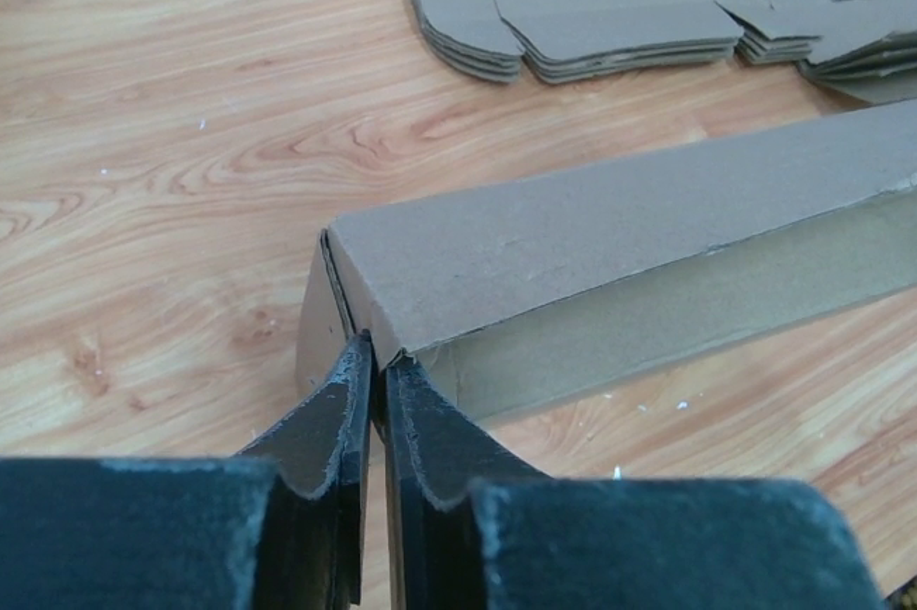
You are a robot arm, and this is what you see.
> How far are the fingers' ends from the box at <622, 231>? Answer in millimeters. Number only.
69
